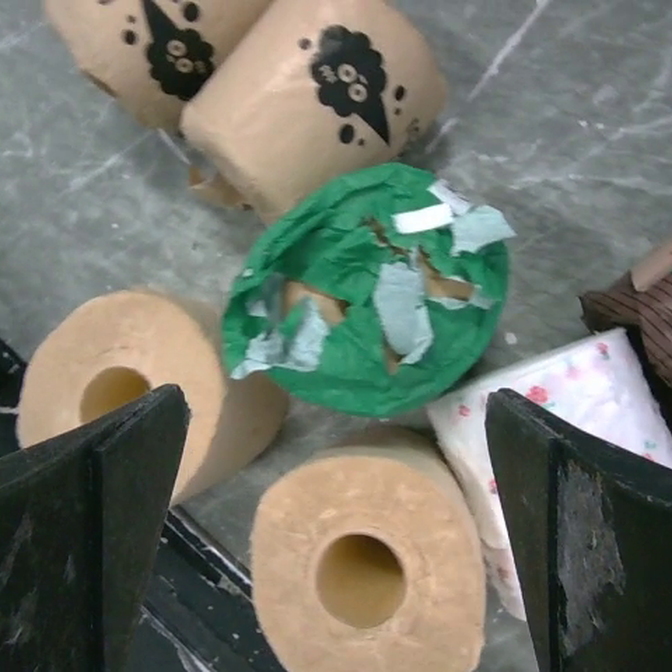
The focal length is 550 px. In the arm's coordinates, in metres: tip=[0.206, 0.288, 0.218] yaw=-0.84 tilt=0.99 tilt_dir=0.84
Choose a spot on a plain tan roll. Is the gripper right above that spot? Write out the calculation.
Plain tan roll: at (368, 574)
Going straight down, the gripper lands at: (385, 391)
Error right in the image ≈ -0.012 m
Error up in the image ≈ -0.087 m
Image right, in the arm's axes = (cos(yaw), sin(yaw)) = (cos(-0.84), sin(-0.84)) = (0.667, -0.745)
Image up, in the arm's axes = (-sin(yaw), cos(yaw)) = (0.745, 0.667)
Move = error right × image right + error up × image up = -0.012 × (0.667, -0.745) + (-0.087) × (0.745, 0.667) = (-0.073, -0.049) m
New position = tip + move = (0.206, 0.288) + (-0.073, -0.049) = (0.133, 0.239) m
Length of the move = √((-0.073)² + (-0.049)²) = 0.088 m
Lined up (within 0.02 m)? 0.088 ≥ 0.02, so no
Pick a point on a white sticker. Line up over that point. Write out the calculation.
White sticker: at (440, 189)
Going straight down, the gripper lands at: (385, 391)
Error right in the image ≈ 0.024 m
Error up in the image ≈ 0.088 m
Image right, in the arm's axes = (cos(yaw), sin(yaw)) = (cos(-0.84), sin(-0.84)) = (0.667, -0.745)
Image up, in the arm's axes = (-sin(yaw), cos(yaw)) = (0.745, 0.667)
Move = error right × image right + error up × image up = 0.024 × (0.667, -0.745) + 0.088 × (0.745, 0.667) = (0.082, 0.041) m
New position = tip + move = (0.206, 0.288) + (0.082, 0.041) = (0.288, 0.329) m
Length of the move = √(0.082² + 0.041²) = 0.092 m
Lined up before moving (within 0.02 m)? 0.092 ≥ 0.02, so no
